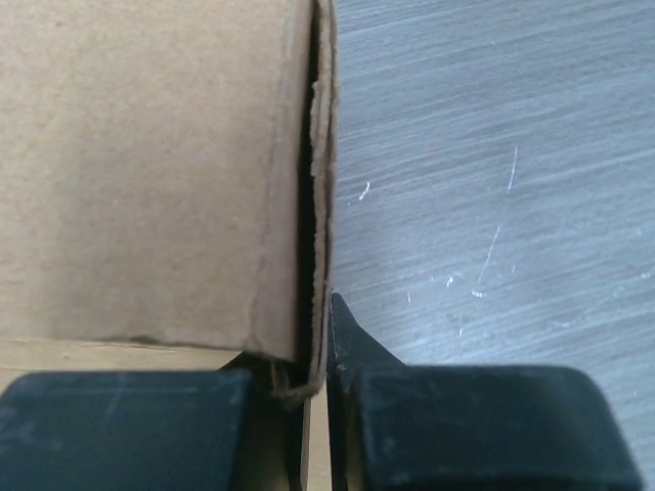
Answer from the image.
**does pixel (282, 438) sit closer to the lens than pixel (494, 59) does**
Yes

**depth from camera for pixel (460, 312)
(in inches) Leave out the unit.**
9

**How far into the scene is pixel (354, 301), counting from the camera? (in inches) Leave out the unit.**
9

